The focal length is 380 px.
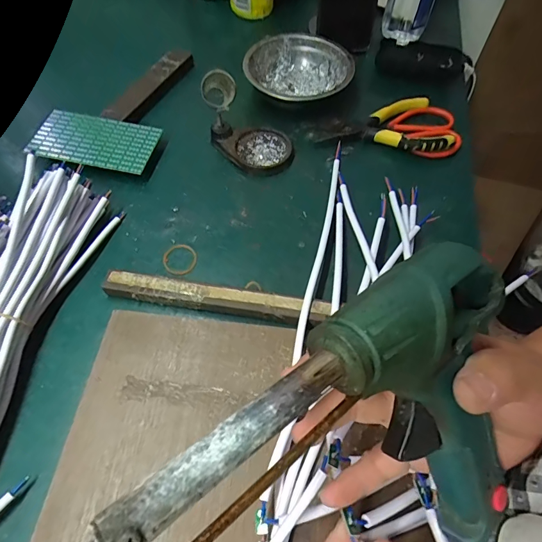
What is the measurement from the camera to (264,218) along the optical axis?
382 mm

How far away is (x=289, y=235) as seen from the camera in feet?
1.225

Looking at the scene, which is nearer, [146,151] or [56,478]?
[56,478]

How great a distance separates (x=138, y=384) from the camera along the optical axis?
0.944 ft

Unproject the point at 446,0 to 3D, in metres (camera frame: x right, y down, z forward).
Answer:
(0.238, -0.367, 0.519)

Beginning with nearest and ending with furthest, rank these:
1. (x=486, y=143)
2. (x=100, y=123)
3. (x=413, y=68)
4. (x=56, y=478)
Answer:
(x=56, y=478) < (x=100, y=123) < (x=413, y=68) < (x=486, y=143)

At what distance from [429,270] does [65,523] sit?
26.7 centimetres

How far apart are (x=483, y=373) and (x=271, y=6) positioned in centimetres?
58.8

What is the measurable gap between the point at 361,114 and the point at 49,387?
0.434 meters

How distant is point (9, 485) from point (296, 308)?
23.7 centimetres

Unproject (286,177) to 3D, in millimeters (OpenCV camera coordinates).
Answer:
(17, -101, 411)

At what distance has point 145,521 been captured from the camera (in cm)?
9.2

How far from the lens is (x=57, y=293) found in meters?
0.325

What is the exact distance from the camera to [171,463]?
4.02 inches

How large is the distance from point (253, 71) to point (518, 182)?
667mm

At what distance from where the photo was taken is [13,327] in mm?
286

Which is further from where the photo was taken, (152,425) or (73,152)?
(73,152)

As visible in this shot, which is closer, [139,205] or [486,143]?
[139,205]

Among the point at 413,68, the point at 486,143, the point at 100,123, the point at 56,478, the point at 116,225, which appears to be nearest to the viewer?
the point at 56,478

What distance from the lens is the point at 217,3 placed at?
56.2cm

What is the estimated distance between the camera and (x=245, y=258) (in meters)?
0.354

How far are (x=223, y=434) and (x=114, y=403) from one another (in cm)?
20.5

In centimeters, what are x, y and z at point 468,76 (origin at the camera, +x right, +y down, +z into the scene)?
(29.8, -29.5, 57.9)
